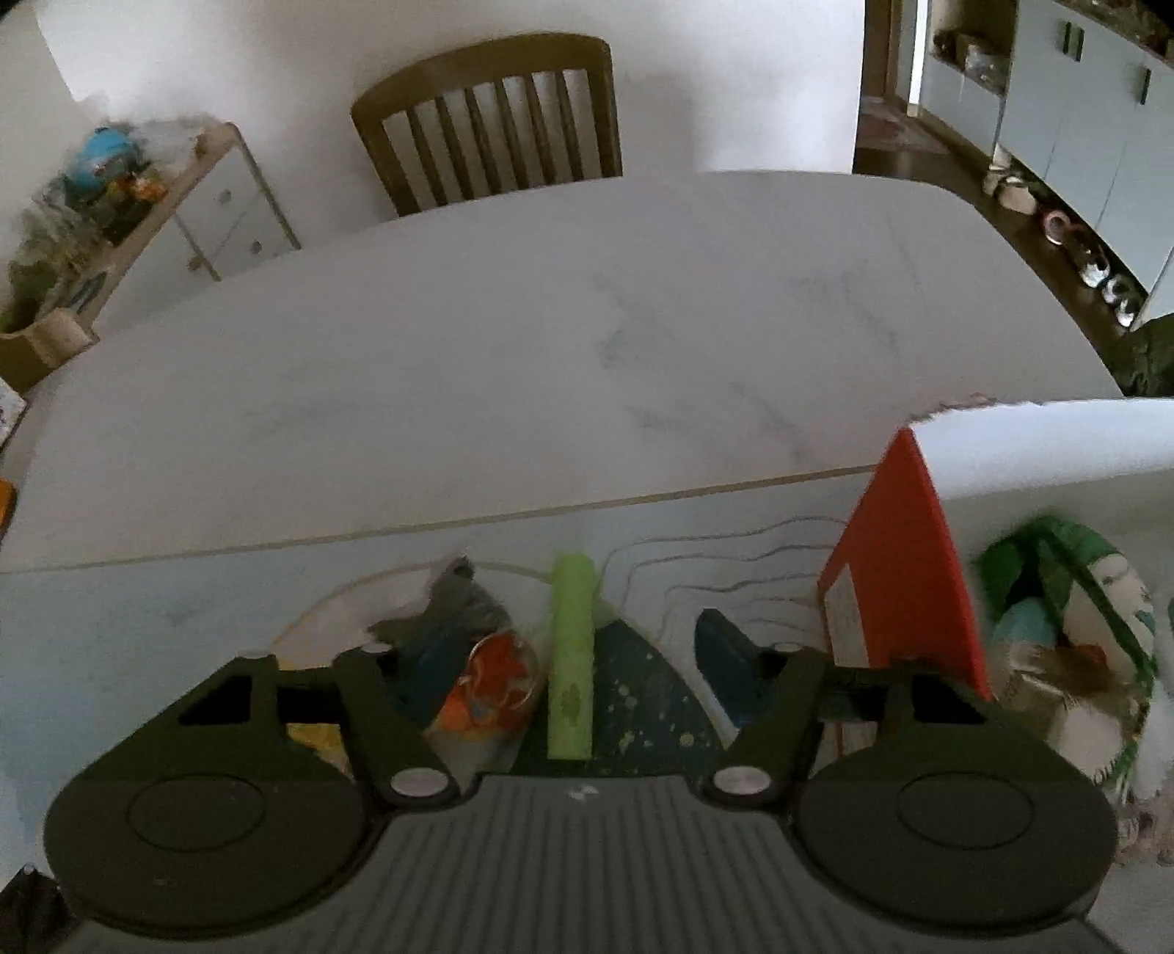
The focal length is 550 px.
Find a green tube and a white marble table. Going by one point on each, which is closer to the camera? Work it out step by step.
Green tube: pixel (571, 654), depth ~ 19.6 cm
White marble table: pixel (514, 353), depth ~ 30.1 cm
Depths: 19.6 < 30.1
Closer: green tube
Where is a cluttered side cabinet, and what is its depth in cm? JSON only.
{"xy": [147, 213], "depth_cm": 63.4}
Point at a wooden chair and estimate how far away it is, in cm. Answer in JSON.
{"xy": [508, 118], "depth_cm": 80.6}
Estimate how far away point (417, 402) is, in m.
0.295
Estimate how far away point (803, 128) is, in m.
0.908
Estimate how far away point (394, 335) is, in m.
0.329
